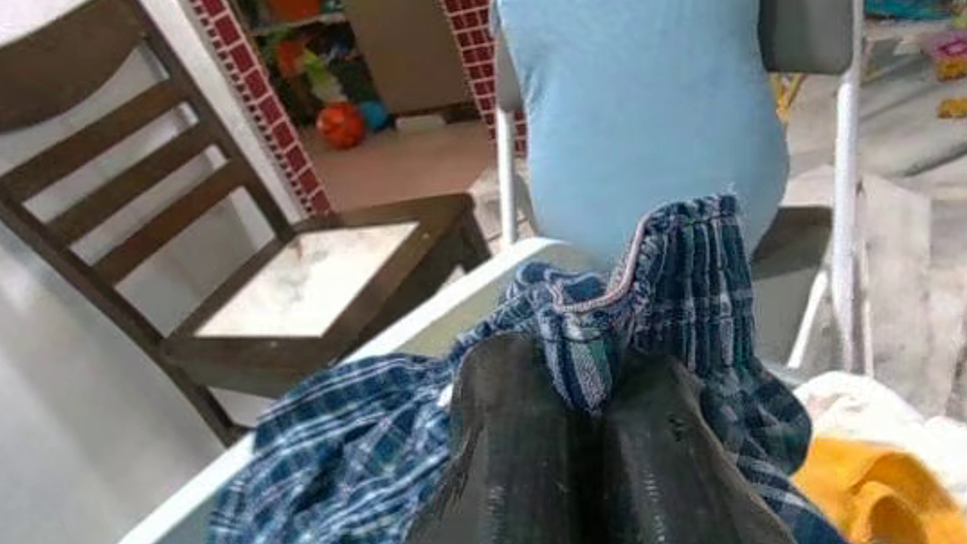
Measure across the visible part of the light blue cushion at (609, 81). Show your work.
True span ~ 26.7 cm
Edges: (524, 92), (762, 64)
Apparent span = sqrt((762 - 524)**2 + (92 - 64)**2) = 240 px
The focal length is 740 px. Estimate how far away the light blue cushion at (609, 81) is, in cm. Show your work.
Distance = focal length * true span / apparent span = 740 * 26.7 / 240 = 82.3 cm
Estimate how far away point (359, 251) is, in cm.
108.2
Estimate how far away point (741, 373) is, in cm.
10.7
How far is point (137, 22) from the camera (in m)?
1.107
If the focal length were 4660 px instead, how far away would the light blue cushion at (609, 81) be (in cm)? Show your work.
Distance = focal length * true span / apparent span = 4660 * 26.7 / 240 = 518.4 cm
